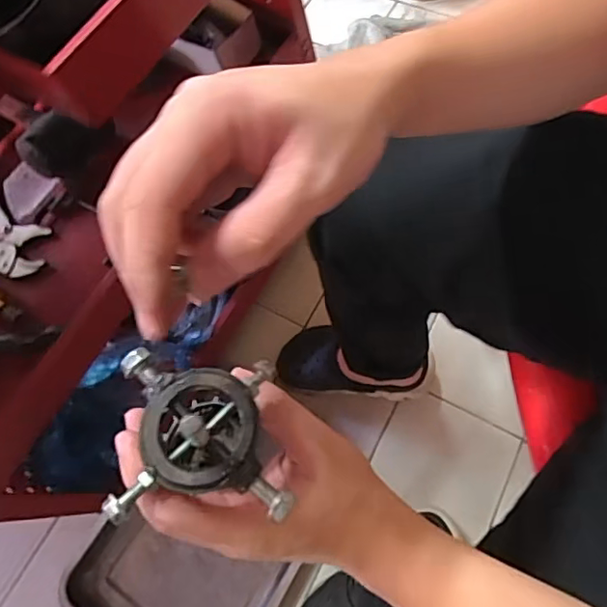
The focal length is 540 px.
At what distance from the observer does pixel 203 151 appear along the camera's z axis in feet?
0.553

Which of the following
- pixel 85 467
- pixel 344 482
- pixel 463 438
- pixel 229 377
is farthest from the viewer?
pixel 463 438

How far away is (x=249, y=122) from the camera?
17.4cm

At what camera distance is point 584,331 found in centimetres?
41.4

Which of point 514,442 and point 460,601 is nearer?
point 460,601

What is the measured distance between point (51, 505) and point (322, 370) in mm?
369

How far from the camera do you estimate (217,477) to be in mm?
241

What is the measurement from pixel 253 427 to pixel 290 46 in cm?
57.7

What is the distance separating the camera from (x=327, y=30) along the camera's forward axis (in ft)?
4.137

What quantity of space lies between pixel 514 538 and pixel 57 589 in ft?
2.346

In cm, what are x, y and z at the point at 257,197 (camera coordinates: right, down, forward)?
(-1.5, -3.7, 18.2)

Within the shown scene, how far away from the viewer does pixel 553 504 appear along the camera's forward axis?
15.59 inches

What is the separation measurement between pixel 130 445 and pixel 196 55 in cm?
53.5

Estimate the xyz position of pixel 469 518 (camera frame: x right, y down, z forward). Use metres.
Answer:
(0.252, 0.311, 0.839)

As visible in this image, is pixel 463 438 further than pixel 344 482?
Yes

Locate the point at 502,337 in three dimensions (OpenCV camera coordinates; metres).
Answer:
(0.172, 0.027, 0.455)

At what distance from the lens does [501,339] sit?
45.8 centimetres

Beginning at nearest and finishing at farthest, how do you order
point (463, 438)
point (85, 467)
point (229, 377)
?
point (229, 377) < point (85, 467) < point (463, 438)

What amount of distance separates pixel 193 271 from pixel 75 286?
1.776 ft

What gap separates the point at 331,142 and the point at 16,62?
9.74 inches

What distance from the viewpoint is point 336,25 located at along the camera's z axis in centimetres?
124.9

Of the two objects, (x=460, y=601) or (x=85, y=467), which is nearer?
(x=460, y=601)

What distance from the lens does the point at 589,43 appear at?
0.275 meters
